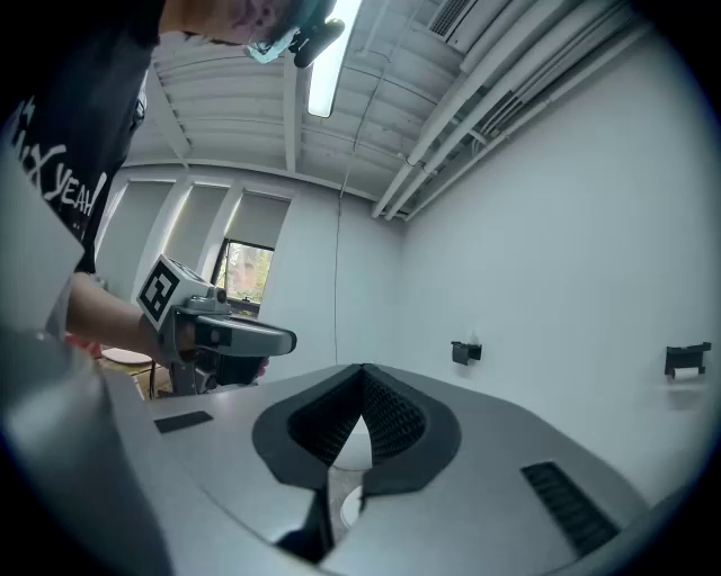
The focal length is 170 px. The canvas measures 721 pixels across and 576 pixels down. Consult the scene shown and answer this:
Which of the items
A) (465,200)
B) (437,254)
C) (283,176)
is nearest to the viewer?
(465,200)

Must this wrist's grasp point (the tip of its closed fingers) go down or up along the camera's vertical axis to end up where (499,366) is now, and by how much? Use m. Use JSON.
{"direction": "down", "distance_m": 0.432}

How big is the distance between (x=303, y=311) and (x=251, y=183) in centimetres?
183.7

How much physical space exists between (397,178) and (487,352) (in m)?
1.674

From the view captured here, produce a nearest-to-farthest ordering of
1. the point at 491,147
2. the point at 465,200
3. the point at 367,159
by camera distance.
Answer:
the point at 491,147
the point at 465,200
the point at 367,159

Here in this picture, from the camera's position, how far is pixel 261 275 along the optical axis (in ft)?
6.567

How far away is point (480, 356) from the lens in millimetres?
893

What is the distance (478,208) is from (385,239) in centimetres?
127.0

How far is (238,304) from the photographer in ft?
6.071

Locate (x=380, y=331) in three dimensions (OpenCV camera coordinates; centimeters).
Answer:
(23.2, 60.6, 199.0)

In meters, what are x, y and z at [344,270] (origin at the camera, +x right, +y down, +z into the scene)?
(-0.198, -0.122, 2.016)

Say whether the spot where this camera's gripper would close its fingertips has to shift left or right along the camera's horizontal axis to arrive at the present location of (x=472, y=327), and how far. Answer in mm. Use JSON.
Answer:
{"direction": "right", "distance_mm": 763}

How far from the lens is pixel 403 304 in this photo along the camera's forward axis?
197.4 centimetres

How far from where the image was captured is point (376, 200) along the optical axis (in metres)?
2.152

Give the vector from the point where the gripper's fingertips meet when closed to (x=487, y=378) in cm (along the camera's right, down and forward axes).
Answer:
(75.6, 52.8, 68.9)

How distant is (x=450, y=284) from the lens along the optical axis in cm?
132.8

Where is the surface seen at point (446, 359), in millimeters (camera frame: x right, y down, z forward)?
(653, 600, 1156)

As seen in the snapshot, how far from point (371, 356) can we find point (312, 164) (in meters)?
2.503

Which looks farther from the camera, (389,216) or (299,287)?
(389,216)

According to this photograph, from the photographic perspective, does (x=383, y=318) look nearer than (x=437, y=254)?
No

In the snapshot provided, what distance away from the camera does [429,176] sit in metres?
1.832

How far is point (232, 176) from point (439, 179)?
2.705 metres

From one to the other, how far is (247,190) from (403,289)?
2548 mm

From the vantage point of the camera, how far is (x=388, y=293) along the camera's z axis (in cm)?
211.3

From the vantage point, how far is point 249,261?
1986 millimetres

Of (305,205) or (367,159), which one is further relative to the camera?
(305,205)

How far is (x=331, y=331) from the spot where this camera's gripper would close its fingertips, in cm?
183.4
